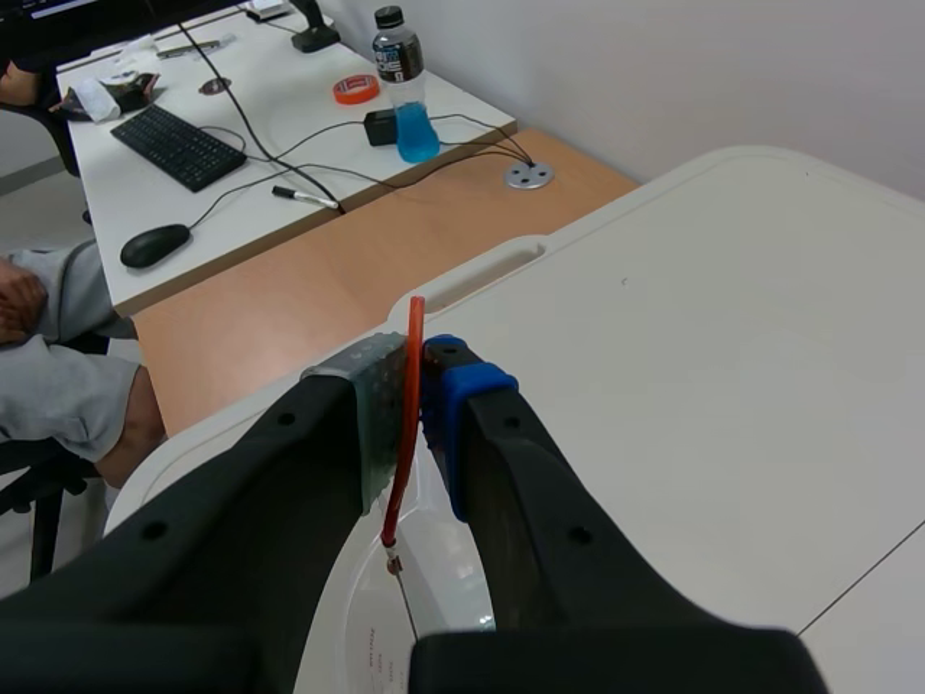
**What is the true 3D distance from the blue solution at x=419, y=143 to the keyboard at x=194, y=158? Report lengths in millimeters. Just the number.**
430

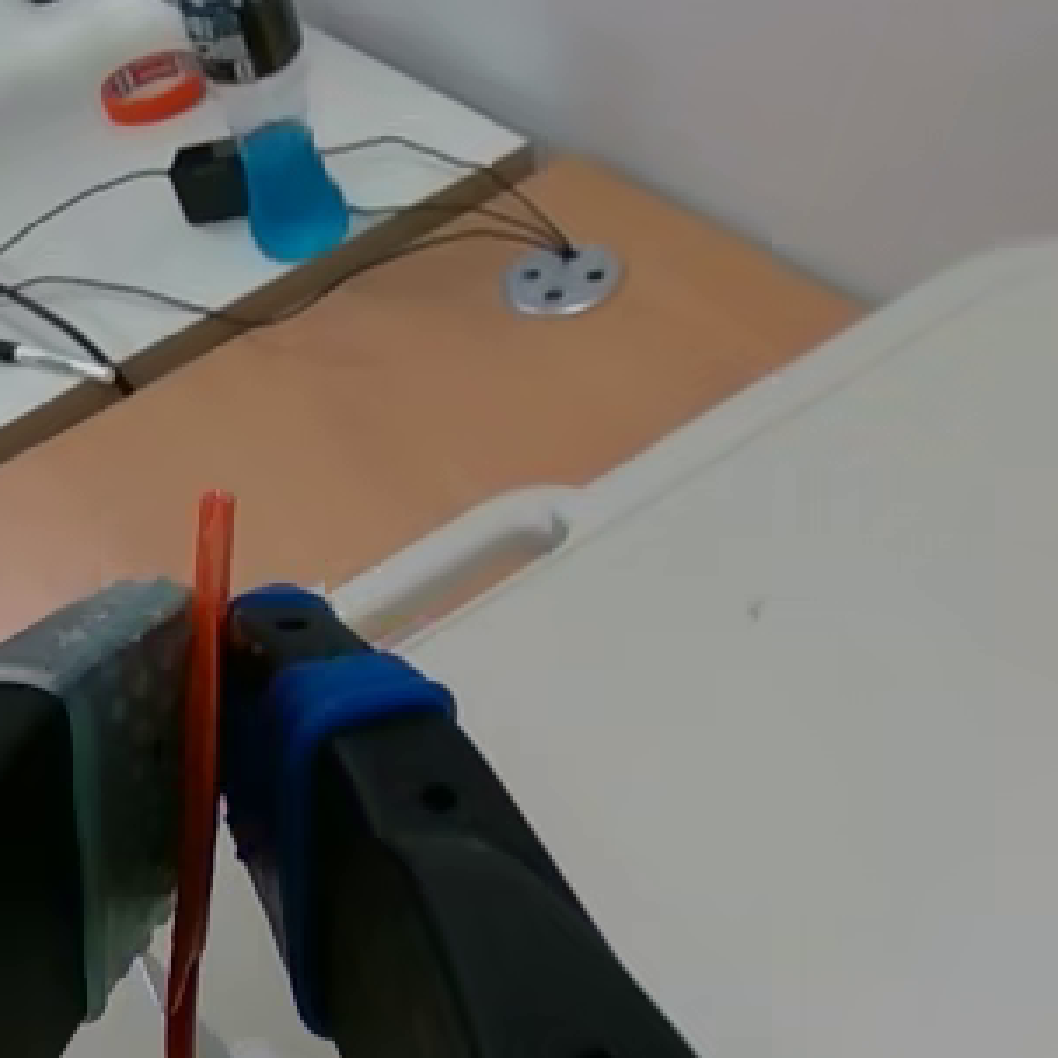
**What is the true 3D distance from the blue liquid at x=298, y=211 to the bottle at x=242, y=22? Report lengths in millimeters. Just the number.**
142

